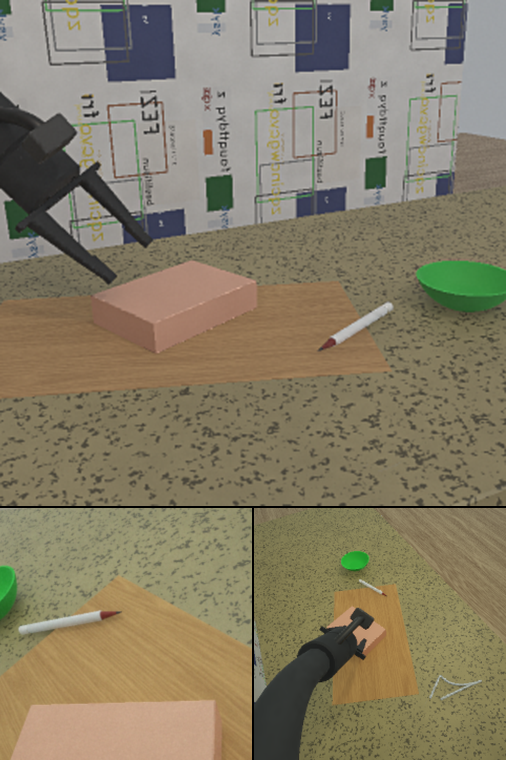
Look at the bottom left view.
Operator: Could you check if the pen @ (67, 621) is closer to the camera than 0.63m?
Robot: yes
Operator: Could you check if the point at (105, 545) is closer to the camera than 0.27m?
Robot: no
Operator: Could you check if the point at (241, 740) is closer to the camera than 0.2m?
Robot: yes
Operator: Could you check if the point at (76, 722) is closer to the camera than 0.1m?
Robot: no
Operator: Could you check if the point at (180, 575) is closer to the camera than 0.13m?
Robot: no
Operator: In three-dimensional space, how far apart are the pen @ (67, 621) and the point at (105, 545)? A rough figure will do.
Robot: About 14cm, straight-line.
